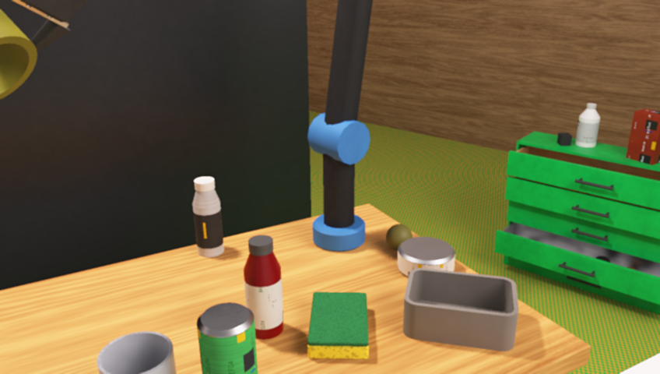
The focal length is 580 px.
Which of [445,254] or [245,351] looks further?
[445,254]

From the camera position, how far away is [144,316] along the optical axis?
0.77 meters

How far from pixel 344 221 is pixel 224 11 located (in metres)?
0.50

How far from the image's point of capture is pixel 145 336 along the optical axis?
60.2 cm

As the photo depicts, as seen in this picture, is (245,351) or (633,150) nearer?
(245,351)

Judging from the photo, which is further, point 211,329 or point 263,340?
point 263,340

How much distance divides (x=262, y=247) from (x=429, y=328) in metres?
0.23

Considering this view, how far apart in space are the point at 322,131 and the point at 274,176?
441 mm

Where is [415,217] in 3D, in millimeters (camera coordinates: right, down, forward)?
(399, 144, 2719)

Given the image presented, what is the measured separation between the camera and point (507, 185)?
82.96 inches

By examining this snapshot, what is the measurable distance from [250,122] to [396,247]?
479 mm

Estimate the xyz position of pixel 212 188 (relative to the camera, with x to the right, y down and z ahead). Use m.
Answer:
(-0.181, 0.003, 0.896)

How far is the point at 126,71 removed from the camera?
3.553 feet

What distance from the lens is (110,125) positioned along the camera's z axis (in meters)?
1.10

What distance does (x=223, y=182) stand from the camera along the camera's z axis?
4.112 feet

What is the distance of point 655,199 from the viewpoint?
5.862 ft

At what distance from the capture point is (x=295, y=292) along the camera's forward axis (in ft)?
2.71
